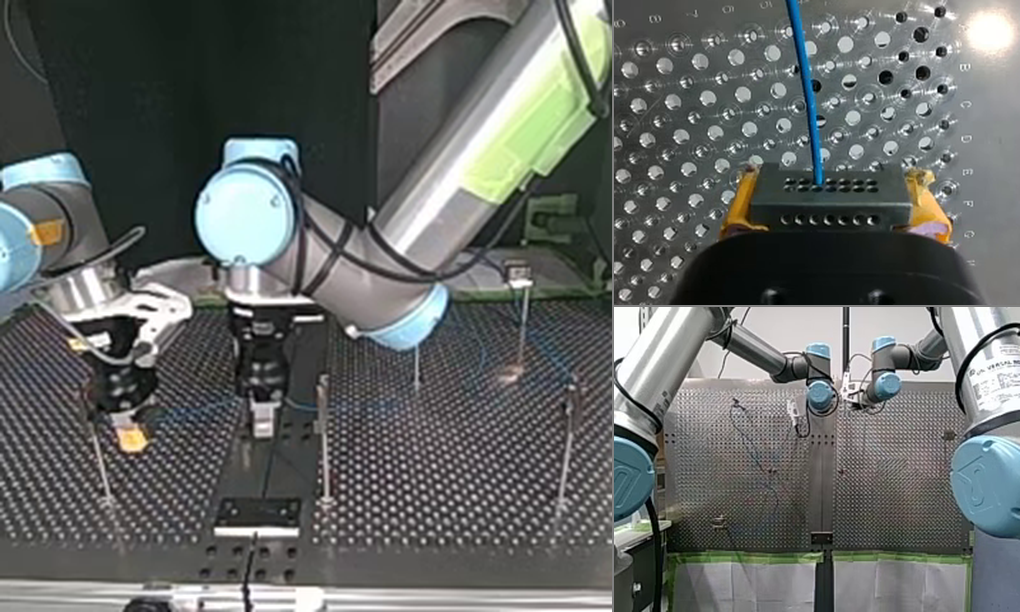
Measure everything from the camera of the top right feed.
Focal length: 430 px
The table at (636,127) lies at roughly 10.1 inches from the camera.
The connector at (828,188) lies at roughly 4.6 inches from the camera.
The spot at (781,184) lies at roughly 4.7 inches from the camera.
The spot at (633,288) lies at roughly 11.0 inches from the camera.
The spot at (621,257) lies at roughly 11.0 inches from the camera.
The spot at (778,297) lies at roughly 2.9 inches from the camera.
